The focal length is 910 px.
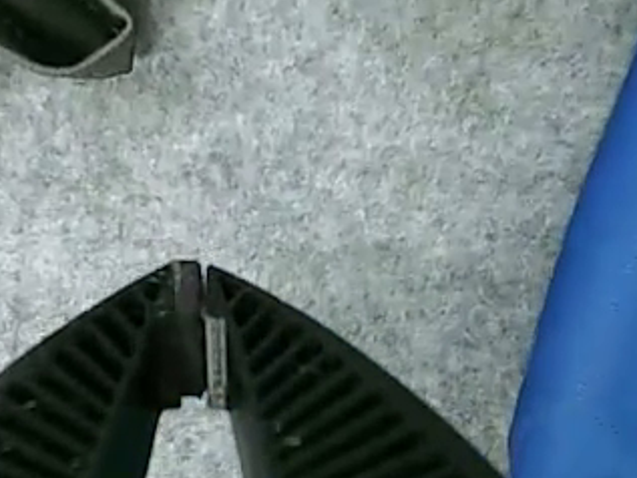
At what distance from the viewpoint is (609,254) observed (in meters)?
0.194

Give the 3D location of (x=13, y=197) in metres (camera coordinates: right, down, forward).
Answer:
(-0.064, -0.008, 0.188)

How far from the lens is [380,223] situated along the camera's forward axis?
197 millimetres

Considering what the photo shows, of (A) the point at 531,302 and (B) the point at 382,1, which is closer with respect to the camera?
(B) the point at 382,1

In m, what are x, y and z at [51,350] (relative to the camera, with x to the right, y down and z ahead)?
(-0.032, 0.013, 0.109)

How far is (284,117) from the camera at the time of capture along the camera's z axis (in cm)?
18.4

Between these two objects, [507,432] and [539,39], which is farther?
[507,432]

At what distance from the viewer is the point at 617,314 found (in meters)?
0.200

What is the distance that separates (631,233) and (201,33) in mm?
95

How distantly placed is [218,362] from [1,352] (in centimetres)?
10.5

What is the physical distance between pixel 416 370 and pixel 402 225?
0.037 m

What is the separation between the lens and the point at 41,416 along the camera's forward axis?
99mm

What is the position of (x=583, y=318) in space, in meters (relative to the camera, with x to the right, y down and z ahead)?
(0.056, 0.016, 0.202)

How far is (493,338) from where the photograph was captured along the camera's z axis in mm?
213

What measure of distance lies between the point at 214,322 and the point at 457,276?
3.71 inches

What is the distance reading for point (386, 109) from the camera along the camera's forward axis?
0.606ft

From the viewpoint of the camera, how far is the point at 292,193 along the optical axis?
192 millimetres

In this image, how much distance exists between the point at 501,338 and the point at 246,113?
3.09 inches

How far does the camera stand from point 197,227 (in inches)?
7.66
